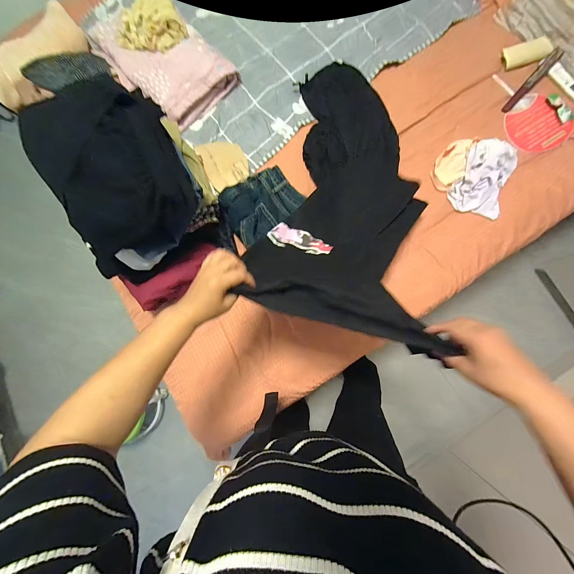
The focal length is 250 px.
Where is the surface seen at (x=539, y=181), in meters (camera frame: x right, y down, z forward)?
(0.824, -0.345, 0.820)

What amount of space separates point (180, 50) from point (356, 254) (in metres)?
0.898

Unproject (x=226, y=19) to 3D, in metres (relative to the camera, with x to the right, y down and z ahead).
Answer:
(-0.250, -1.106, 1.042)

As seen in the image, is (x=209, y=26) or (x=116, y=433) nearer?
(x=116, y=433)

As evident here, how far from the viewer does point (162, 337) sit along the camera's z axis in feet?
1.134

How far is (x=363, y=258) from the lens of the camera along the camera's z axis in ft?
1.834

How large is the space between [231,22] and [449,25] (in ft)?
2.796

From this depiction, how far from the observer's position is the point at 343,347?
75.0 cm

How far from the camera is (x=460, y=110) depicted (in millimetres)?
890

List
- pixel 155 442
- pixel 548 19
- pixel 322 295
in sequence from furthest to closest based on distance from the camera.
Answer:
1. pixel 155 442
2. pixel 548 19
3. pixel 322 295

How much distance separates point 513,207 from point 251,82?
0.993 m

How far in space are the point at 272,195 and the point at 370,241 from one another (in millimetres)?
349

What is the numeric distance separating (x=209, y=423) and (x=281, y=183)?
0.742m

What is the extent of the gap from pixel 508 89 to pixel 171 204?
121.1cm

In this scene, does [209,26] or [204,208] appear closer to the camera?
[204,208]

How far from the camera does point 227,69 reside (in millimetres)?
853

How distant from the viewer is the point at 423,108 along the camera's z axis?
900mm

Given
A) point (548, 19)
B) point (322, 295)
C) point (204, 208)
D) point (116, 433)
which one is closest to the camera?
point (116, 433)

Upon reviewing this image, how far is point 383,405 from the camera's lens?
1359 millimetres

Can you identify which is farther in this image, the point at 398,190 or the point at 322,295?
the point at 398,190

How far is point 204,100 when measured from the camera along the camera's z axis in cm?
88.0

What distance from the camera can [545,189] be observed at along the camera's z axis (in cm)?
81.5

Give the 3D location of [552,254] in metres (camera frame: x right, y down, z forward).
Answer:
(1.314, -0.160, 1.244)
